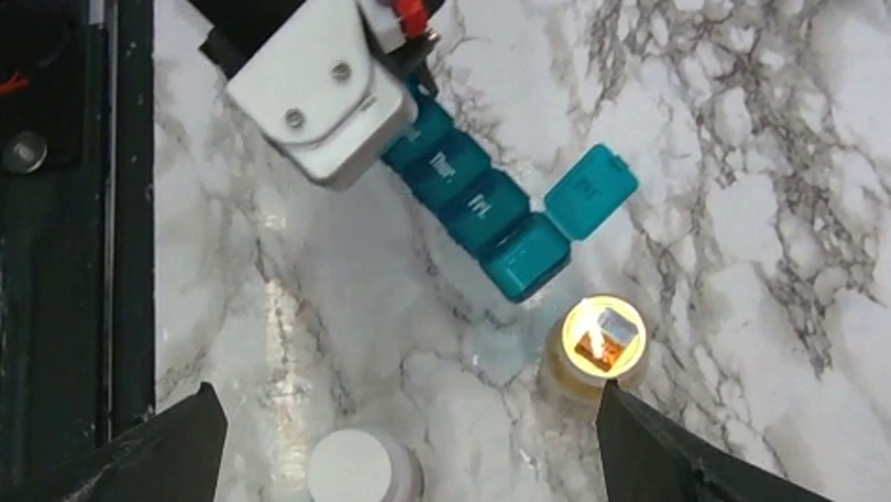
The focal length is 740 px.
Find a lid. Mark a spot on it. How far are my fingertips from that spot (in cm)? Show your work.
Where the fingertips would meet: at (407, 414), depth: about 14.9 cm
Lid: at (592, 191), depth: about 35.2 cm
Ahead = object depth - fingertip depth = 35.2 - 14.9 = 20.3 cm
Right of the fingertips: about 8.0 cm
Down from the fingertips: about -7.9 cm
Distance = sqrt(ahead^2 + right^2 + down^2) = sqrt(20.3^2 + 8.0^2 + (-7.9)^2) = 23.2 cm
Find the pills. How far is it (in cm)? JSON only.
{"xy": [601, 339], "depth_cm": 32.0}
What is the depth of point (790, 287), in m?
0.416
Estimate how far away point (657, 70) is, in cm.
46.2
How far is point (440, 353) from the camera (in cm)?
42.3
